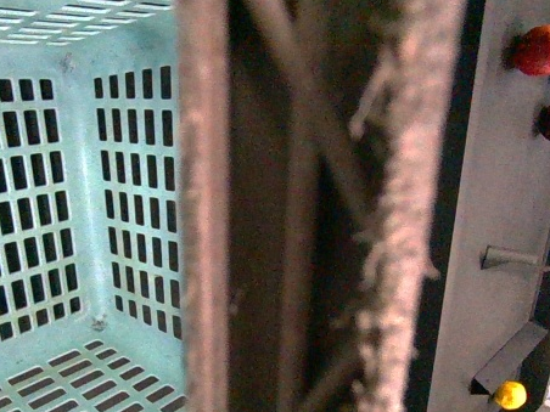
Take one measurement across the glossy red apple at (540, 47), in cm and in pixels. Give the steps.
Actual span ≈ 7.5 cm
Edges: (540, 26), (540, 74)
Span in the image = 74 − 26 = 48 px
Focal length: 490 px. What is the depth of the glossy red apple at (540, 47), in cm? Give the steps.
Distance = focal length × actual span / span in the image = 490 × 7.5 / 48 = 76.6 cm
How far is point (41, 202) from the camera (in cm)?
32.4
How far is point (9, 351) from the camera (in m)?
0.332
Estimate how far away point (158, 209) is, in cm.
30.2
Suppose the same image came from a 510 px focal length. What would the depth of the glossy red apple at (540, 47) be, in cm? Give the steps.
Distance = focal length × actual span / span in the image = 510 × 7.5 / 48 = 79.7 cm
